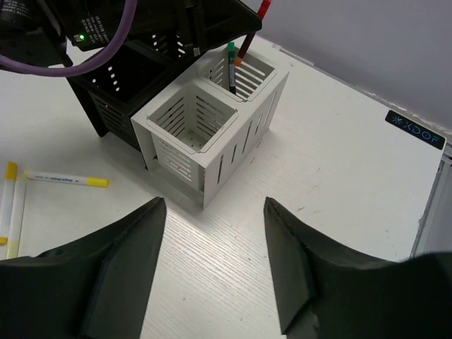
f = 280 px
Distance from the fingertips to the green pen at x=233, y=79: 28.8 centimetres.
Of the yellow-ended pen at x=32, y=174 and the white container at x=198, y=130, the manipulator's fingertips sit nearer to the white container.
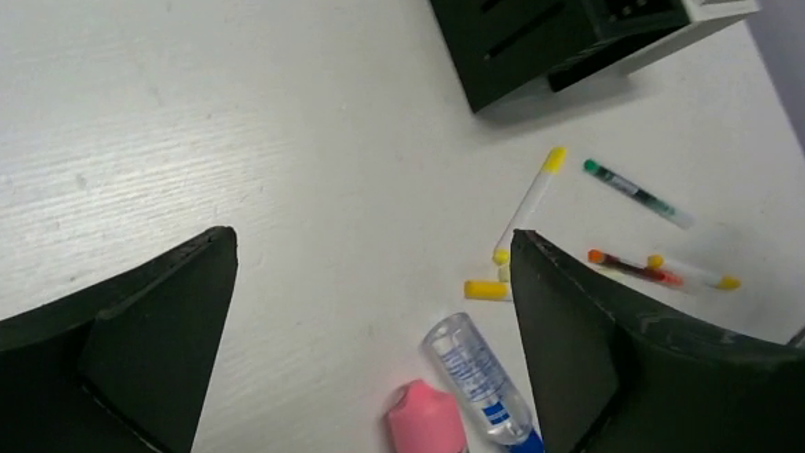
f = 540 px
Distance from the fingertips to the red-ended pen: 35.9 centimetres.
